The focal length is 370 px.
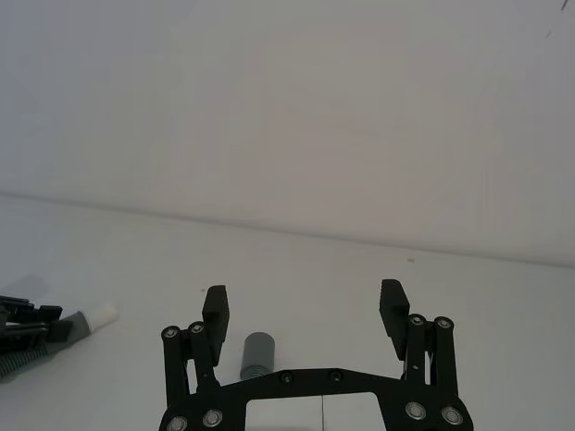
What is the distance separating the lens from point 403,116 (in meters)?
0.472

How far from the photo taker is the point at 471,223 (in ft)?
1.683

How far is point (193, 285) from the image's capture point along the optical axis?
1.396 feet

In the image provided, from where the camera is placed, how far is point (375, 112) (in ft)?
1.565

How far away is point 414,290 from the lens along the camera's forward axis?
16.26 inches

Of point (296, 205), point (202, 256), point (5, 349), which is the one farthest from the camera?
point (296, 205)

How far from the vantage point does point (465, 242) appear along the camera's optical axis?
52.9cm

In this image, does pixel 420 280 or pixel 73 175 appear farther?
pixel 73 175

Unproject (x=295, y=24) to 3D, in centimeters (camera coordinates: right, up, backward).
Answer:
(1.0, 23.7, -45.0)

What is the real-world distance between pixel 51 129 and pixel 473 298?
669mm

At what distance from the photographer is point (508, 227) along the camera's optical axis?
0.504 m

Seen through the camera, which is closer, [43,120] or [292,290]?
[292,290]

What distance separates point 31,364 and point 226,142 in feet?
1.187

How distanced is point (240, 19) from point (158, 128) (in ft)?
0.687

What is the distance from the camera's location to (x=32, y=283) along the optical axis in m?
0.433

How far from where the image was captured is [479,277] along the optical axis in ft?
1.429

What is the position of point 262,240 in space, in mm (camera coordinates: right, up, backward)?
(-36, -36, -520)

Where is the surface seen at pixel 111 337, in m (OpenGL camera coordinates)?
(-0.170, -0.118, -0.351)

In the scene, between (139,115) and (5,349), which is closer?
(5,349)

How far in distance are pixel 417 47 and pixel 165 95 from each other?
0.356 metres

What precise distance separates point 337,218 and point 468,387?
30.5 centimetres

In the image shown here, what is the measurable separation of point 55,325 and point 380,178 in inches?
16.48

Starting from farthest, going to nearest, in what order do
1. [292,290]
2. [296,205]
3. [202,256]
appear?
[296,205]
[202,256]
[292,290]
